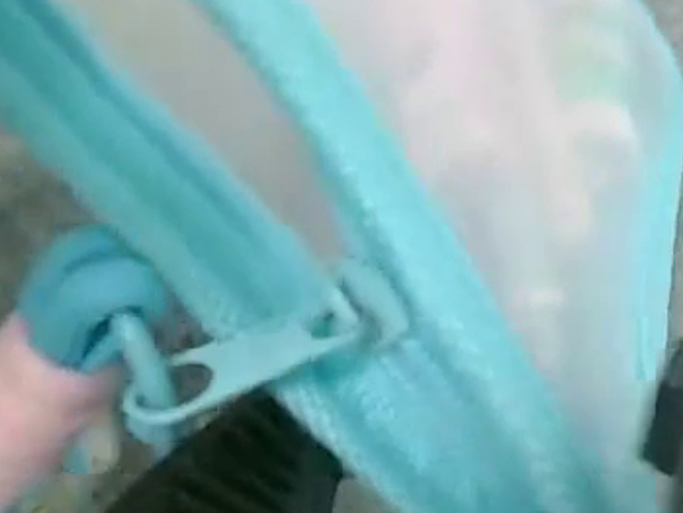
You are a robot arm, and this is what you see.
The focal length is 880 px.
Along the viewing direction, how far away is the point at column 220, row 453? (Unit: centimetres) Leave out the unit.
10.5

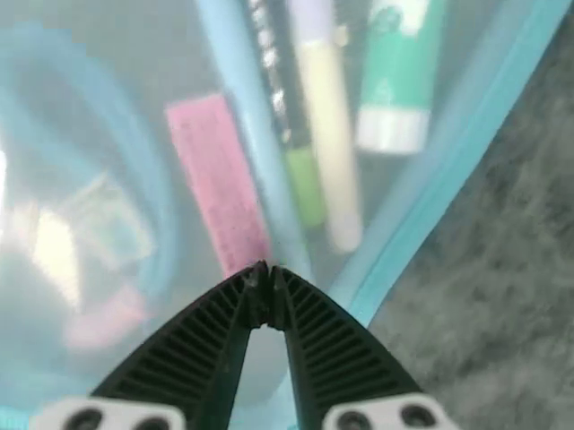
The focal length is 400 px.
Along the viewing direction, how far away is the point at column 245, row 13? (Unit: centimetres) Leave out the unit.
10.4

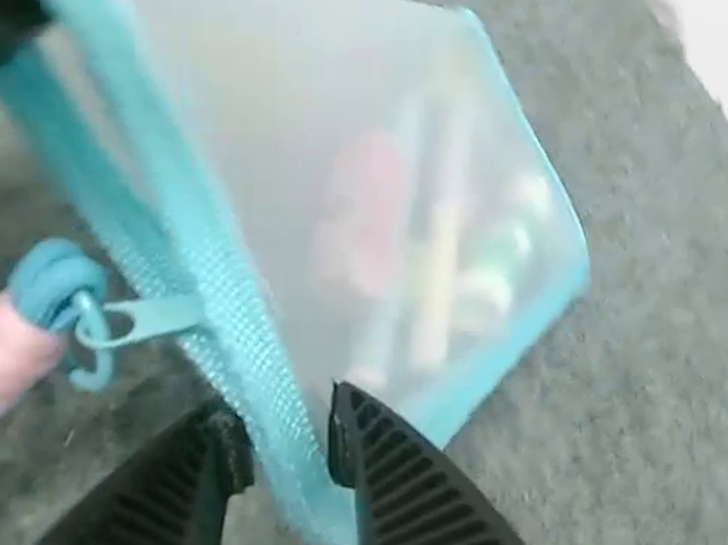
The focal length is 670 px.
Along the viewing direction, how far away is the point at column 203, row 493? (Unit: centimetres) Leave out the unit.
10.2

